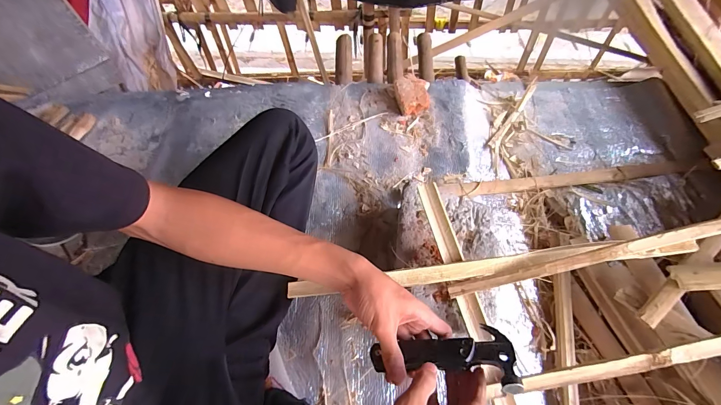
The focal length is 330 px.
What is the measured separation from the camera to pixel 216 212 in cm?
37.4

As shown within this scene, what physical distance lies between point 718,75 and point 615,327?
1.942 ft

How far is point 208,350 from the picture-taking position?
0.375m

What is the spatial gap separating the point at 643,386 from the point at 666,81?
0.698 metres

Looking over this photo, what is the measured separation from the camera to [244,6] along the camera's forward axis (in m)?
1.190

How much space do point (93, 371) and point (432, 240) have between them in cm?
39.6

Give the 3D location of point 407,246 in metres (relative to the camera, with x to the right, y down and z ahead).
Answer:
(0.070, 0.065, 0.487)

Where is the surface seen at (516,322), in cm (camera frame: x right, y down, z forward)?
(24.8, 19.1, 52.1)

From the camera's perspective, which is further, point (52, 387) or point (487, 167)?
point (487, 167)

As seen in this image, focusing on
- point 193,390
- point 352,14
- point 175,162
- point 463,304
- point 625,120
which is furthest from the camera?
point 352,14

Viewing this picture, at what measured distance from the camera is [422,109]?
726mm

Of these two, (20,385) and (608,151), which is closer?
(20,385)

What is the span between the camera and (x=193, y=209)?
371 millimetres

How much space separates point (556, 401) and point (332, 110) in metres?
0.655

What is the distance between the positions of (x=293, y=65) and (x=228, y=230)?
124.4cm

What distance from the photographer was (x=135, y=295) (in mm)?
387

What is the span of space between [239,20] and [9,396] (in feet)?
4.276

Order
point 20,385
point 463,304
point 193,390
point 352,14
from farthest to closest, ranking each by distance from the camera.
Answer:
point 352,14
point 463,304
point 193,390
point 20,385

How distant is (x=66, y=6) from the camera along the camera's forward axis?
91.6cm

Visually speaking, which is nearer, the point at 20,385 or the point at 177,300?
the point at 20,385

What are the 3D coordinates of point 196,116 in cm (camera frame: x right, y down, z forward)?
(-35.9, -18.7, 71.8)

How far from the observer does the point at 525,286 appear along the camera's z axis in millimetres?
551

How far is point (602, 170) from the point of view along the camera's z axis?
67.4 centimetres
